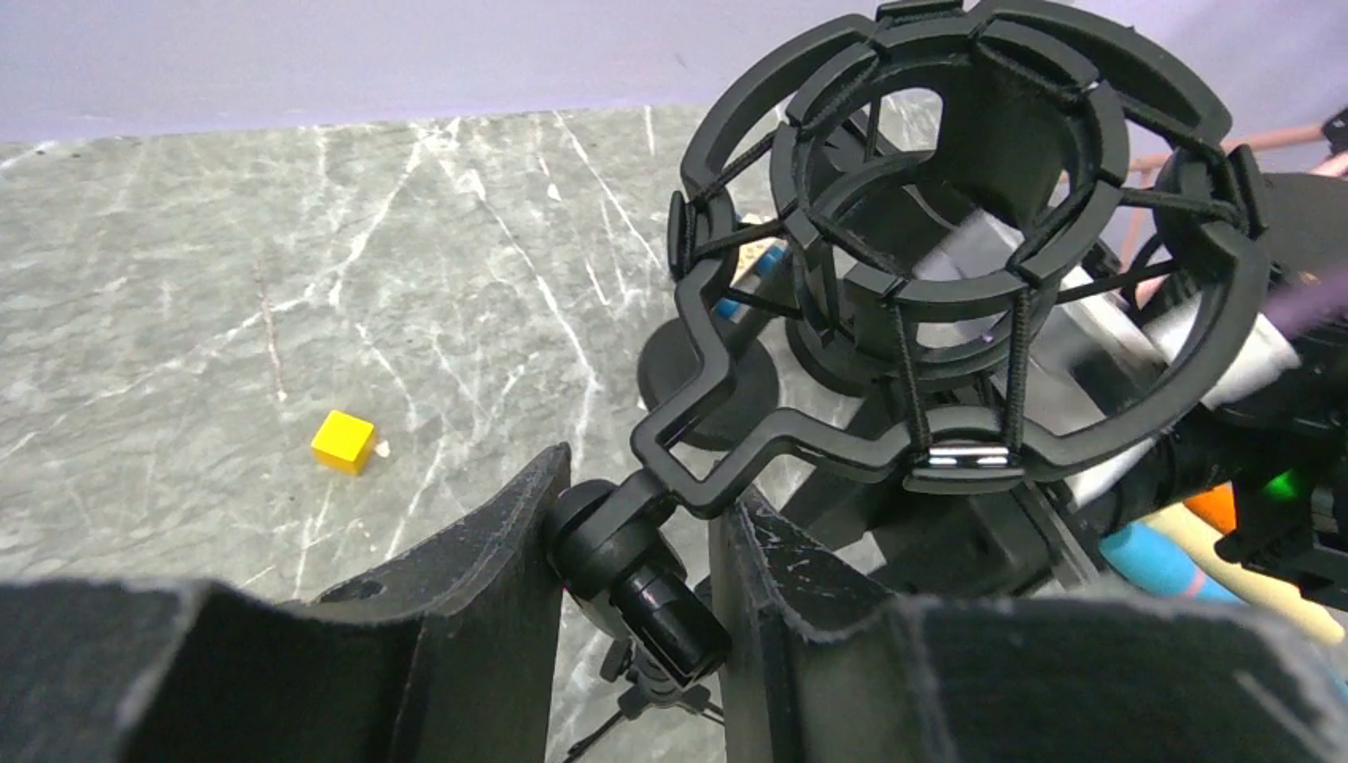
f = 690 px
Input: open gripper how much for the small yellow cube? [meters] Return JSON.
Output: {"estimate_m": 0.029}
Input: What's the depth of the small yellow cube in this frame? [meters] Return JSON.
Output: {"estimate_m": 0.392}
